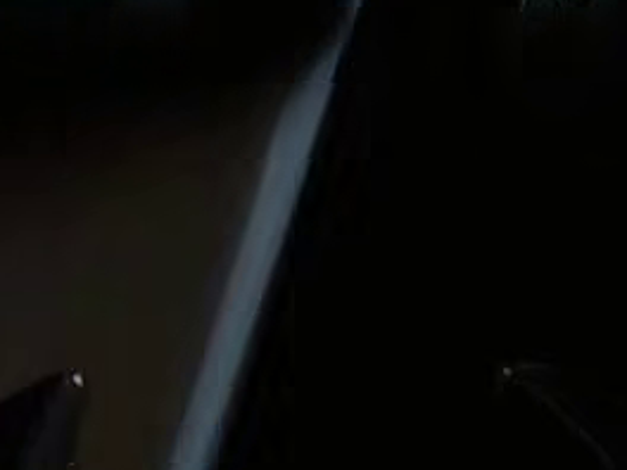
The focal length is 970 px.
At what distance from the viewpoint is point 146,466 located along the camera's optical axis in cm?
77.3

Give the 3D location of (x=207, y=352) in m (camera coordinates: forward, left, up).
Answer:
(0.792, 0.090, -0.097)

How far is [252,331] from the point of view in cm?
79.9

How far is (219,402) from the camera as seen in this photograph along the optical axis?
816 mm

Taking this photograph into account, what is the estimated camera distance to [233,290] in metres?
0.782

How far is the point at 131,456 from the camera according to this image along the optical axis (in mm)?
741

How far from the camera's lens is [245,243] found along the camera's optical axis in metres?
0.753

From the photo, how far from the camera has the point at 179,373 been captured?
75.8cm

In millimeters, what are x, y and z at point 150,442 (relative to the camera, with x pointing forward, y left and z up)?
(763, 133, -167)

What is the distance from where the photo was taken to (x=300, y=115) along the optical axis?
2.391 feet

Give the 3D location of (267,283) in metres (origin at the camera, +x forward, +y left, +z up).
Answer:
(0.776, 0.040, -0.039)

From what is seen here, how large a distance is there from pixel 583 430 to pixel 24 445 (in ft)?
0.169

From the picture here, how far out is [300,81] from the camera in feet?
2.330
